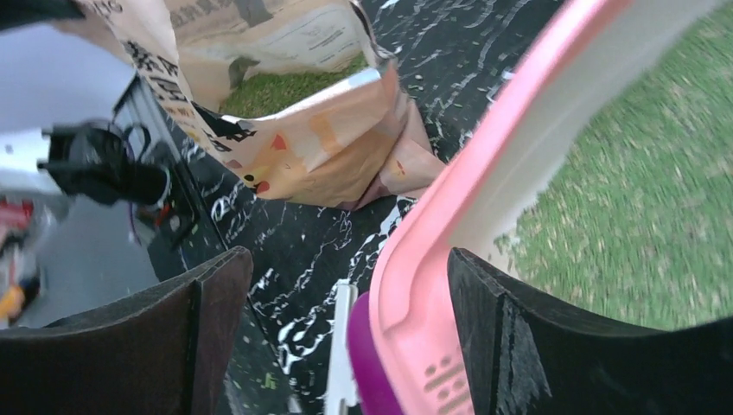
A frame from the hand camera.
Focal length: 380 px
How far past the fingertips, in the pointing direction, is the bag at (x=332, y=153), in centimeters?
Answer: around 12.3cm
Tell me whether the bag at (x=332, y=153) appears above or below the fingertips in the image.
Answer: above
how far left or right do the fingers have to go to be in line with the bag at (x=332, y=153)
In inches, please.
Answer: left 0.6in
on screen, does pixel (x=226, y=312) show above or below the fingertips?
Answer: below
